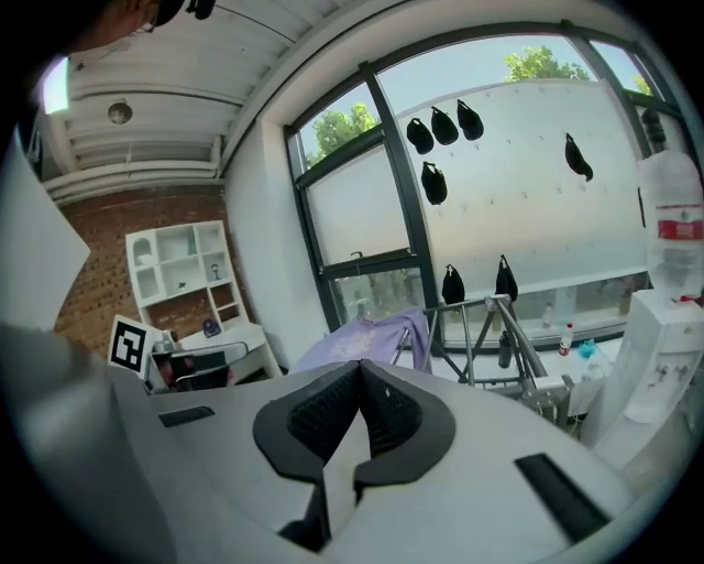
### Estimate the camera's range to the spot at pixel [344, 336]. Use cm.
71 centimeters

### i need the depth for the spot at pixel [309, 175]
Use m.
1.21 meters

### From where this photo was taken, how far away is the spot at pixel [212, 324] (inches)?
53 inches

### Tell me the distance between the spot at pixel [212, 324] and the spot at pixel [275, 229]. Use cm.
122 centimeters

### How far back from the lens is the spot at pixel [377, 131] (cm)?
83 centimeters

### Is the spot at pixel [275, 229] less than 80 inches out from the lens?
yep

